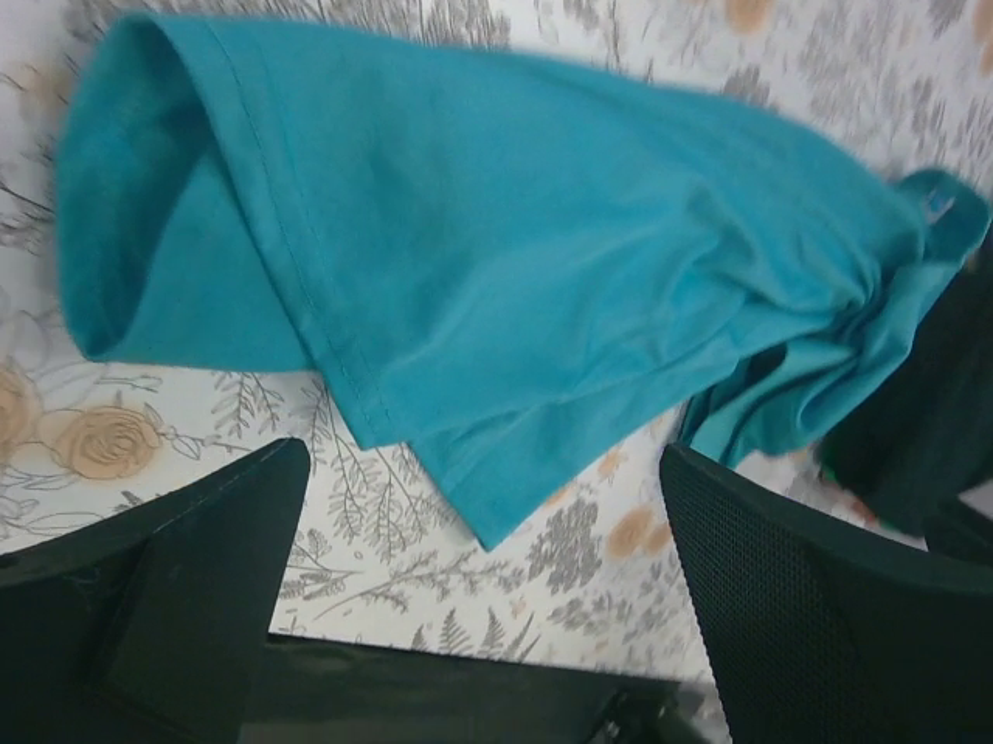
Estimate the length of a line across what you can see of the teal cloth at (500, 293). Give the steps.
Real span ≈ 19.0 cm
Edge pixels: (454, 506), (551, 60)
Span in pixels = √((551 - 454)² + (506 - 60)²) = 456 px
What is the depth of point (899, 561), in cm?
7.4
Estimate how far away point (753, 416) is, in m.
0.387
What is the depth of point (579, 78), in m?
0.217
